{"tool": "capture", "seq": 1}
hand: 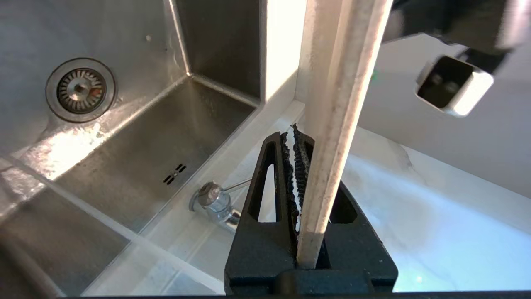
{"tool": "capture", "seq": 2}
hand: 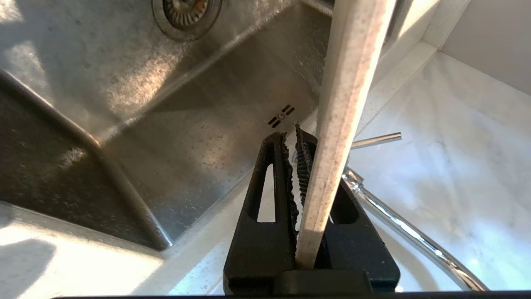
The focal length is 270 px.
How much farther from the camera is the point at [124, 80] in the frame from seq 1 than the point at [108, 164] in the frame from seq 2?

13.5 cm.

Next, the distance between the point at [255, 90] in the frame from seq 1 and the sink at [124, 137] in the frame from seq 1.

29.1 cm.

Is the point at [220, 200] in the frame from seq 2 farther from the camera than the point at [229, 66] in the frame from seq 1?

No.

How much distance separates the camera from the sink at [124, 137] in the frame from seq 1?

54.2 cm.

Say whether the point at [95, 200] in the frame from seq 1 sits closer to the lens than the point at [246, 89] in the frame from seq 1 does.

Yes.

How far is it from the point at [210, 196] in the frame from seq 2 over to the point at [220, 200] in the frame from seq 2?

1.6 cm.

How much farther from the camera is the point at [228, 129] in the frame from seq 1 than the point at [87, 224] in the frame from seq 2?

35.5 cm.

